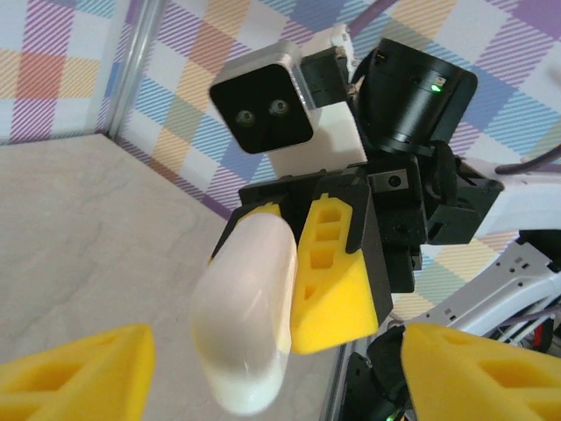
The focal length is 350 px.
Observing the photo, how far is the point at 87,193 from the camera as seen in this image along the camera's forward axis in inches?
24.61

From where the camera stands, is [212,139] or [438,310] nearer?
[438,310]

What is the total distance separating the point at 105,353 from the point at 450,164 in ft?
0.763

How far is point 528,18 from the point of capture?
22.58 inches

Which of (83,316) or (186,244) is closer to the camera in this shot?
(83,316)

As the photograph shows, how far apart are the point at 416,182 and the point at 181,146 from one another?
770 mm

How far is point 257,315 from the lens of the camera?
3.36 inches

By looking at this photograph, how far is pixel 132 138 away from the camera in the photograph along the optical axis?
0.892m

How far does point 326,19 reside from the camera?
2.198ft

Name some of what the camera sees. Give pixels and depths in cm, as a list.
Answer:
- small green light [436, 86]: 20.5 cm

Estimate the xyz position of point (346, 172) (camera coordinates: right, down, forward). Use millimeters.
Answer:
(34, -19, 164)

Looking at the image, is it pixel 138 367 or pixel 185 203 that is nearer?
pixel 138 367

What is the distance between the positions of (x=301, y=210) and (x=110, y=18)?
0.748 meters

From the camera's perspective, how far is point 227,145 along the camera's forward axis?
81.6 cm

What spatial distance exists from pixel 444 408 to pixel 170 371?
0.421 m

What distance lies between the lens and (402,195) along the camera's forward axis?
16.8 centimetres

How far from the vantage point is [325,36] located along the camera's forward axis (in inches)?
6.22

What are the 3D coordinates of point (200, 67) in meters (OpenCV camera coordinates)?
(-0.171, -0.327, 0.780)
